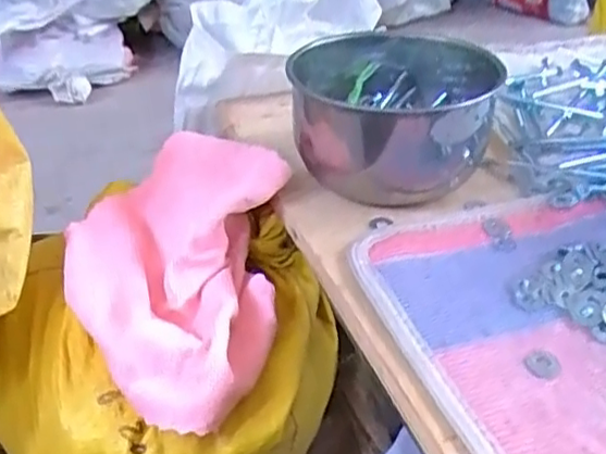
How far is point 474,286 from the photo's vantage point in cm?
47.9

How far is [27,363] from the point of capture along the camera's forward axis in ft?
1.740

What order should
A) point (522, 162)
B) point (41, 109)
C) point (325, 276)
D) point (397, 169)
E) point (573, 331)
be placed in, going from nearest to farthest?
point (573, 331) < point (325, 276) < point (397, 169) < point (522, 162) < point (41, 109)

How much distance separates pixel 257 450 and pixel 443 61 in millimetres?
399

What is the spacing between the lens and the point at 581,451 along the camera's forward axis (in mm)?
365

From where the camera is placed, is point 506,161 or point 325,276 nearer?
point 325,276

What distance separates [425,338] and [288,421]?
14.1 cm

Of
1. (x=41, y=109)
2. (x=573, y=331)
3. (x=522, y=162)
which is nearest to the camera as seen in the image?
(x=573, y=331)

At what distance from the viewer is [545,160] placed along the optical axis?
2.134 feet

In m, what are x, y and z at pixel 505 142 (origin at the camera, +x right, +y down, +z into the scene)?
(0.190, -0.079, 0.673)

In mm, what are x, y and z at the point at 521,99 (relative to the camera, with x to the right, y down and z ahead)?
(233, -136, 763)

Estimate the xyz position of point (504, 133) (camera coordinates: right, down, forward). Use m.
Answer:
(0.192, -0.090, 0.684)

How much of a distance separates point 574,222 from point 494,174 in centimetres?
10.6

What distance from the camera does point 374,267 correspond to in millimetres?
495

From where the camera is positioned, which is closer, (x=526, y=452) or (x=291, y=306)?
(x=526, y=452)

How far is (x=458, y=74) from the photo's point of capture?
2.155 feet

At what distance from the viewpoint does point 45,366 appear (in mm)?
522

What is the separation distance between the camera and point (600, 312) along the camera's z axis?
453 millimetres

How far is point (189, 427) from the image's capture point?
1.545ft

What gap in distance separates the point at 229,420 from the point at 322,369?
105 mm

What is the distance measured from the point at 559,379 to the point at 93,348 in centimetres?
31.3

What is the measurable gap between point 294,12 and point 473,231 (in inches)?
17.07

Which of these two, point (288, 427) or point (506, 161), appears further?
point (506, 161)
